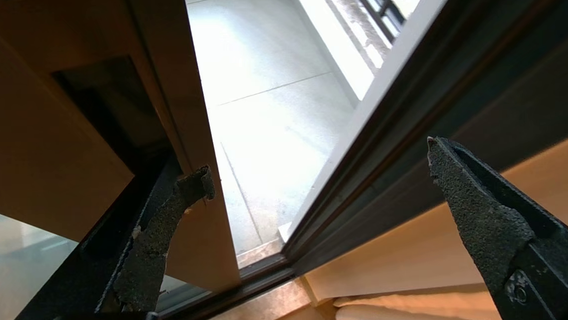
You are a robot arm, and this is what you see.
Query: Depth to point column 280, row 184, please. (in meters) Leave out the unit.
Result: 1.29
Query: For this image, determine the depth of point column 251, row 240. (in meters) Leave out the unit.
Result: 1.19
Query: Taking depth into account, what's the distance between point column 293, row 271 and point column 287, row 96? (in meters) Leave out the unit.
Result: 0.76
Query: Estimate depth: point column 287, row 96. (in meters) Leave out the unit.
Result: 1.47
